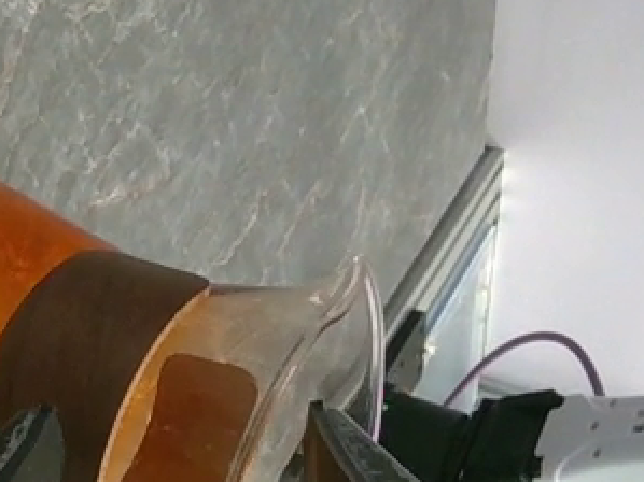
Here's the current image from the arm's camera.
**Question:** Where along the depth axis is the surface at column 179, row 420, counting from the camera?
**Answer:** Depth: 15.4 cm.

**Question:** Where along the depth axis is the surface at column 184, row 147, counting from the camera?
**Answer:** Depth: 35.5 cm.

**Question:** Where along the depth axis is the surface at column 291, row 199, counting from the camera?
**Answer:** Depth: 46.0 cm.

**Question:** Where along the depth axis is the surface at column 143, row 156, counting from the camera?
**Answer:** Depth: 33.1 cm.

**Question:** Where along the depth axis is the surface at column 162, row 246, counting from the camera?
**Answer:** Depth: 35.8 cm.

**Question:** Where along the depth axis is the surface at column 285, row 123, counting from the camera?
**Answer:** Depth: 43.3 cm.

